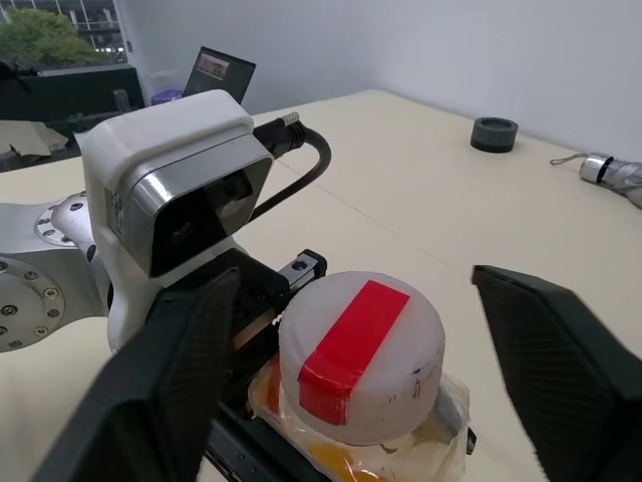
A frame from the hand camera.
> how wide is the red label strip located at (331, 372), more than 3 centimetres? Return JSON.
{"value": false}
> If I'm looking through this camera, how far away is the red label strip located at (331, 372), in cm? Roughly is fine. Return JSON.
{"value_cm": 9}
